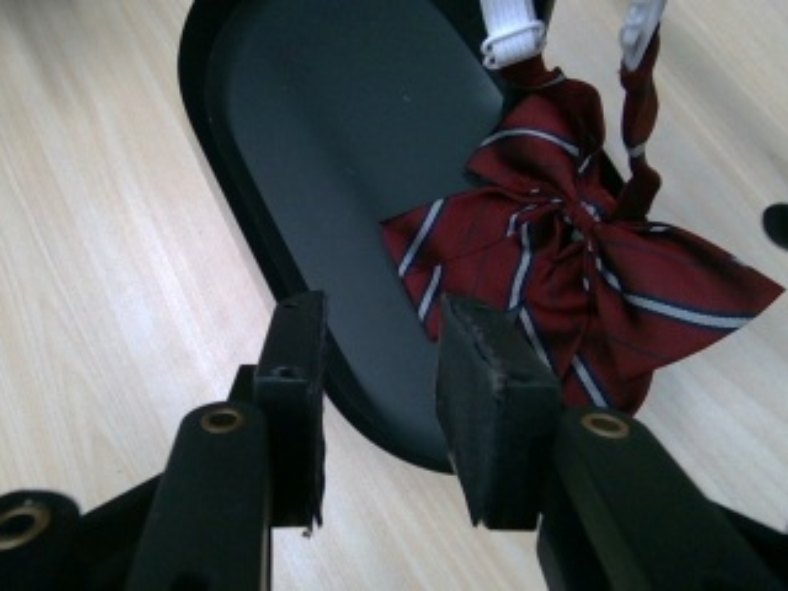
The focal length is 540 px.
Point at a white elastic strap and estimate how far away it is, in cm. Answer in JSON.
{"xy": [513, 43], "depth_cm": 14.1}
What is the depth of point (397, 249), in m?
0.260
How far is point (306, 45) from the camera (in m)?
0.297
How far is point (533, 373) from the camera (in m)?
0.072
